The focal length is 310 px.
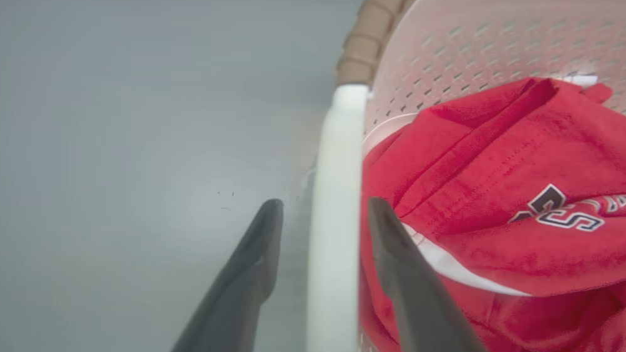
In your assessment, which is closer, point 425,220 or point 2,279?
point 425,220

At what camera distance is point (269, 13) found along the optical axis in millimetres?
228

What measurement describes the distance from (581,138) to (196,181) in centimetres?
23.7

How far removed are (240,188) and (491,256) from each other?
16.6 cm

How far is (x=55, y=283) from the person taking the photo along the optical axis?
0.729 feet

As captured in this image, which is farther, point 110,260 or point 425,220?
point 110,260

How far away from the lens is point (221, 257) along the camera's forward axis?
0.732 feet

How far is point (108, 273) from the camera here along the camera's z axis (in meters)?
0.223

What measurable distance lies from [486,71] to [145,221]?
0.245 metres

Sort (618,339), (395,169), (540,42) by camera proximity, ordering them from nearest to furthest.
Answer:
(618,339) → (540,42) → (395,169)

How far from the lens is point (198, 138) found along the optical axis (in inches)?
8.88

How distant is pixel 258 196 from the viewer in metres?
0.225

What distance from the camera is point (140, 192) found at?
224 mm

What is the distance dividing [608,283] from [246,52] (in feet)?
0.833

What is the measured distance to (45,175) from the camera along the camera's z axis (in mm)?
224

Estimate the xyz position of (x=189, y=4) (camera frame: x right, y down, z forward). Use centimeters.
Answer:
(-8.9, -12.4, 22.7)

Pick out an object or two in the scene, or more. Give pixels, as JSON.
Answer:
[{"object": "handle", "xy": [333, 196]}, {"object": "basket", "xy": [493, 21]}]

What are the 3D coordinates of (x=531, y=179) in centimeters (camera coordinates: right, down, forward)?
(12.0, 0.2, 15.9)
